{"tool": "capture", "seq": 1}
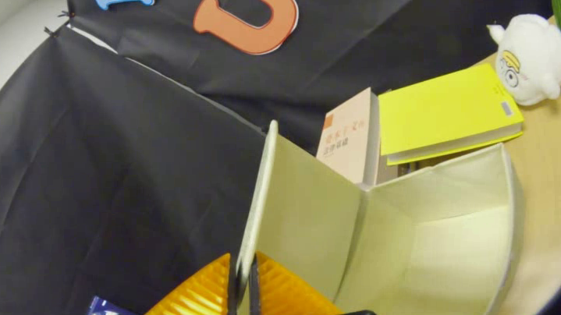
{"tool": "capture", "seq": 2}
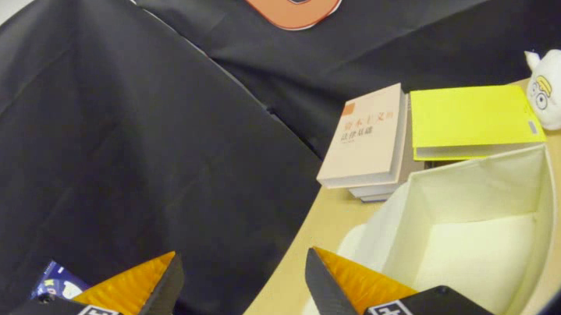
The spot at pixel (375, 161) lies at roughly 43 centimetres from the camera.
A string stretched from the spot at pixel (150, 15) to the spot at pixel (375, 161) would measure 90 centimetres.
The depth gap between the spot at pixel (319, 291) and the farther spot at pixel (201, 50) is 67 centimetres.
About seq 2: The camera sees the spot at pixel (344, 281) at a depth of 10 centimetres.
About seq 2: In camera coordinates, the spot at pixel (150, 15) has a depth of 68 centimetres.
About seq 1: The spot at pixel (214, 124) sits 89 centimetres from the camera.
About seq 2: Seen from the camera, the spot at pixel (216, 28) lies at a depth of 70 centimetres.
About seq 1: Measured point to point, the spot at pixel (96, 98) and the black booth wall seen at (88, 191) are 40 centimetres apart.
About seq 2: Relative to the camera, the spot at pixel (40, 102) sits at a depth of 52 centimetres.
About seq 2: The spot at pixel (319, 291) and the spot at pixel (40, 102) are 94 centimetres apart.
